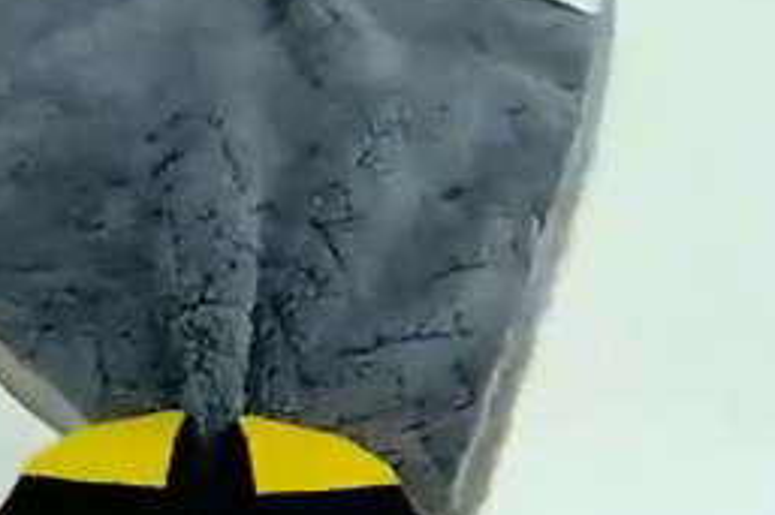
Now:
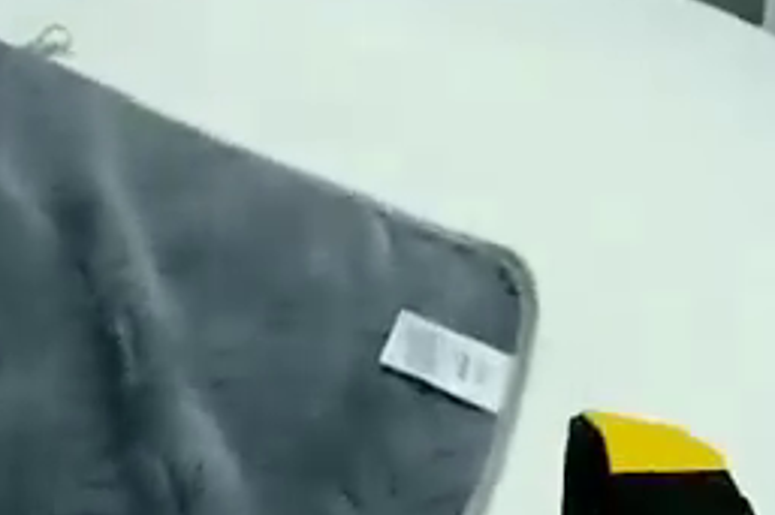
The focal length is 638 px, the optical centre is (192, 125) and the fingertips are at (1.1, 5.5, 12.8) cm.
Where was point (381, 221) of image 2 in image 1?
out of view
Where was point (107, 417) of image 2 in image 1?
[261, 2]
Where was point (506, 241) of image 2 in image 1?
out of view
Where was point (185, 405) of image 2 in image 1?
out of view
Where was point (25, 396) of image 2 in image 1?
[181, 3]
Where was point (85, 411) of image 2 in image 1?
[241, 0]
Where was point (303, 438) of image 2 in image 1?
[433, 19]
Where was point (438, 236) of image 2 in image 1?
out of view
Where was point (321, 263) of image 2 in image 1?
out of view
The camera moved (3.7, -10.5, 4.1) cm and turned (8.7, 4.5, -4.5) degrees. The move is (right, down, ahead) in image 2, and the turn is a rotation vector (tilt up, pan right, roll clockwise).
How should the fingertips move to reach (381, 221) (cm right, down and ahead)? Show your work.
Match in image 1: out of view, so can't triangulate
Depth by eye ~ 29.6 cm
Right of the camera ~ 9.1 cm
Down from the camera ~ 4.6 cm
From the fingertips = (right, down, depth) - fingertips = (9.1, 4.6, 29.6) - (1.1, 5.5, 12.8) = (8.0, -0.9, 16.8) cm
Between the fingers? no
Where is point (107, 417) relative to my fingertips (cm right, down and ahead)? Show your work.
Match in image 1: (261, 2)
Lens distortion: too large to triangulate
Depth by eye ~ 19.8 cm
Right of the camera ~ -2.9 cm
Down from the camera ~ 9.8 cm
From the fingertips = (right, down, depth) - fingertips = (-2.9, 9.8, 19.8) - (1.1, 5.5, 12.8) = (-4.0, 4.3, 7.0) cm
Between the fingers? no
